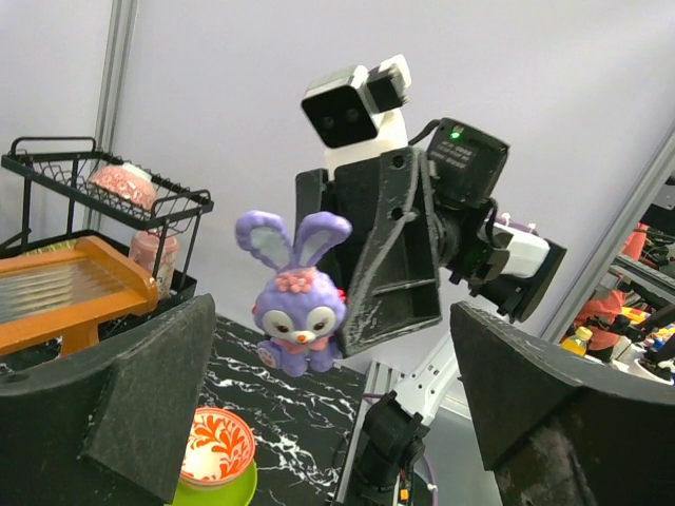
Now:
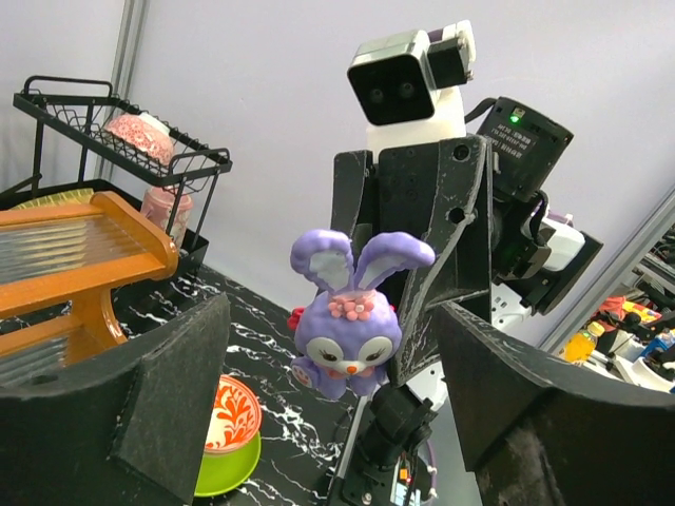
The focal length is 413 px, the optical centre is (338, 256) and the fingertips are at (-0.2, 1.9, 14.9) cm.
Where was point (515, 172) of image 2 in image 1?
[461, 181]
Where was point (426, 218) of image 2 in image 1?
[373, 219]
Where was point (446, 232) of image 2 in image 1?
[388, 228]
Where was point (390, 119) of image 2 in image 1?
[343, 142]
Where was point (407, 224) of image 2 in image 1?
[362, 228]
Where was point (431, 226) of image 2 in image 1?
[376, 224]
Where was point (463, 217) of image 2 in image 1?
[402, 215]
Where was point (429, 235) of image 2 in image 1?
[375, 232]
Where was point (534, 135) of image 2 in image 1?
[474, 147]
